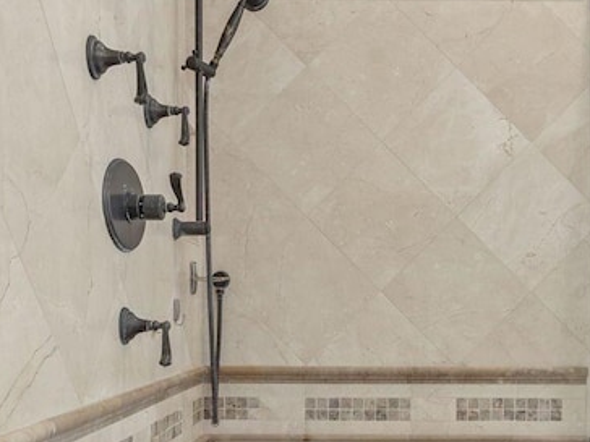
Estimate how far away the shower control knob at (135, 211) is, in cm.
167.7
